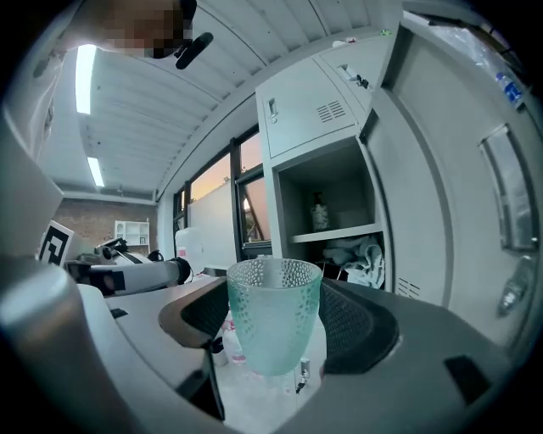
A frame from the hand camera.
Query: Depth to the small bottle seen at (319, 212), please. Give it in cm.
Result: 50.5 centimetres
Query: For the log: distance between the shelf seen at (339, 233) and the cup seen at (271, 319) (cm)?
Result: 29.6 centimetres
Query: I want to know how far the shelf seen at (339, 233) is from the camera. Give it in cm.
Result: 30.5 centimetres
Query: Is the cup seen at (271, 319) farther from the camera than the point at (349, 230), or is it the other way around?
Result: the point at (349, 230)
Query: What's the length of the vector from the point at (361, 136) to the point at (316, 153) (cm)?
Result: 11.8 centimetres
